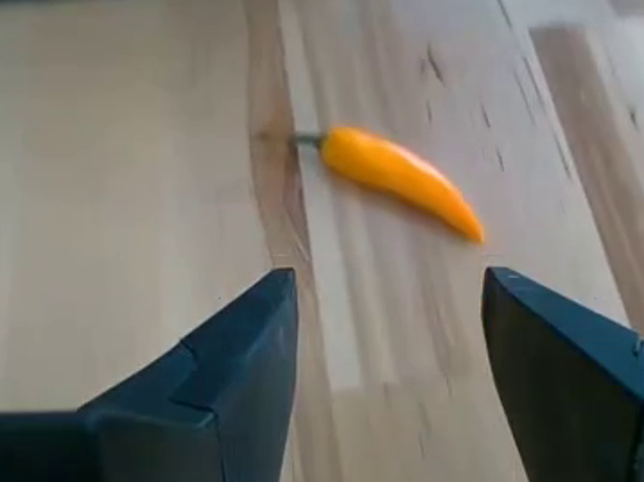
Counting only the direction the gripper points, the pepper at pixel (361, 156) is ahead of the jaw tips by 7.1 cm.
